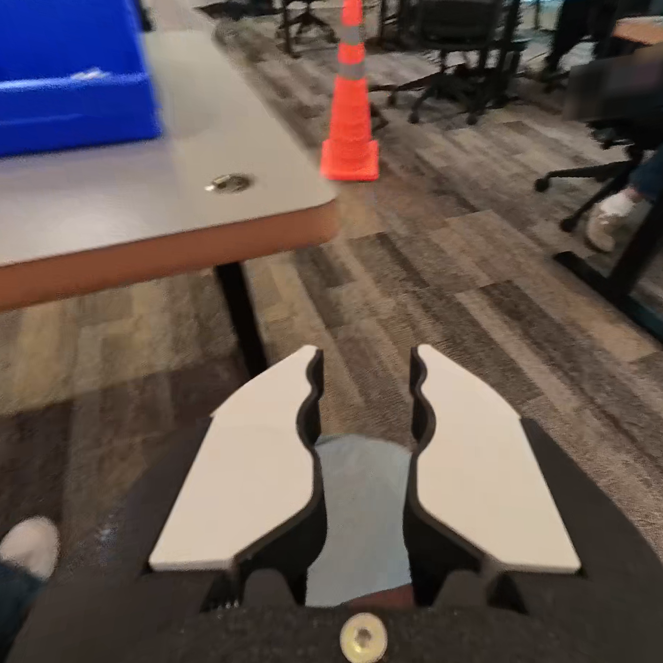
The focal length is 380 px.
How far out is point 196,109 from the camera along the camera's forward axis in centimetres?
48.2

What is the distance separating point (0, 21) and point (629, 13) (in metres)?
1.88

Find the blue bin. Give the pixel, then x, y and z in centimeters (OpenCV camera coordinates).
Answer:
(30, 123), at (-24.5, -16.7, 36.9)

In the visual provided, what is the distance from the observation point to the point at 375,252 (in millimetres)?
1603

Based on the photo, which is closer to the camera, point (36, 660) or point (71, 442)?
point (36, 660)

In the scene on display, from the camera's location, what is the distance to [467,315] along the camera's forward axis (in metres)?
1.30

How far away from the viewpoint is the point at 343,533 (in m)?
0.26

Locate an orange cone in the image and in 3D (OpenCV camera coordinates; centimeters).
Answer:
(351, 123), at (11.9, -95.7, 193.0)

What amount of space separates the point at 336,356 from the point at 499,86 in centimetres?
282.5

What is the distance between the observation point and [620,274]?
125.2cm

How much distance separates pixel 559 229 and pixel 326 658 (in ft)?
6.56

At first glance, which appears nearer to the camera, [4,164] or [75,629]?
[75,629]

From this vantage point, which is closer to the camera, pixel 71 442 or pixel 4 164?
pixel 4 164

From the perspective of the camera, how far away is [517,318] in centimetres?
127.4

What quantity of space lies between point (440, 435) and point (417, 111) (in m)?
3.02

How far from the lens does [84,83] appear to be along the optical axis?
363mm

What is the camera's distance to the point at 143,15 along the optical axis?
1612mm

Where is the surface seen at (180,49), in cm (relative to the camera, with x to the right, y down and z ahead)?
(-23.7, -45.0, 71.7)

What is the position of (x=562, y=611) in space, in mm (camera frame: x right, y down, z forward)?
(34, 41, 47)

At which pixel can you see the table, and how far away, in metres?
(113, 200), 0.325 metres
